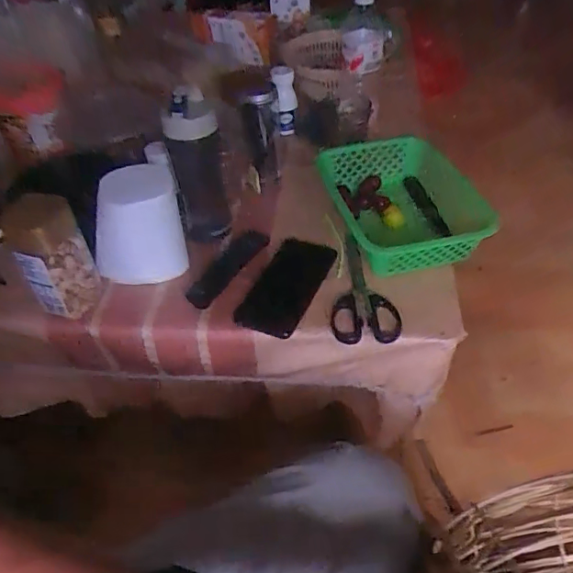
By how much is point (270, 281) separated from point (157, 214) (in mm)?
163

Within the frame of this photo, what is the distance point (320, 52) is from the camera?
1132 mm

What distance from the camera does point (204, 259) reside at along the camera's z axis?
698mm

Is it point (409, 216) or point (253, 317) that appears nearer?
point (253, 317)

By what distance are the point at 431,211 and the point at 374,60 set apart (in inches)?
10.99

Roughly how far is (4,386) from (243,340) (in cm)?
37.1

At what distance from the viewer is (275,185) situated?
0.80m

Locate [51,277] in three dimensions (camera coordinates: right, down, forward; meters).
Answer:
(-0.262, -0.010, 0.581)

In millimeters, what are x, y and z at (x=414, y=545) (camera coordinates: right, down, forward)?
(98, 199, 400)

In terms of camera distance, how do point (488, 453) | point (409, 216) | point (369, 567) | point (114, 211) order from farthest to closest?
point (488, 453) → point (409, 216) → point (114, 211) → point (369, 567)

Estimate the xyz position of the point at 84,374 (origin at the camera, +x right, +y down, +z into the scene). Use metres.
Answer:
(-0.273, 0.118, 0.703)

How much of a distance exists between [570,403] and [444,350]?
2.071 ft

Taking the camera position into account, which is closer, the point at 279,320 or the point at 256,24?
the point at 279,320

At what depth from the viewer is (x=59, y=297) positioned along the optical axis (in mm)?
606

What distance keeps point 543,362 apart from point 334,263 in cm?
66.7

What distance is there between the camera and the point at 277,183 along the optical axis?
80.7cm

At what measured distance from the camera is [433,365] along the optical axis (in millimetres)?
625

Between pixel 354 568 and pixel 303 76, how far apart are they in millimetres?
842

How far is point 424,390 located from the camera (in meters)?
0.66

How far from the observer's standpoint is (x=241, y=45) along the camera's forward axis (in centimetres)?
111.9

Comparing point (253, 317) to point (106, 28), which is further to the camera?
point (106, 28)

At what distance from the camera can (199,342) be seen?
0.62m

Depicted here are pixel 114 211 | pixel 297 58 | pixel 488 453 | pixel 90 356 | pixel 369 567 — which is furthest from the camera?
pixel 297 58
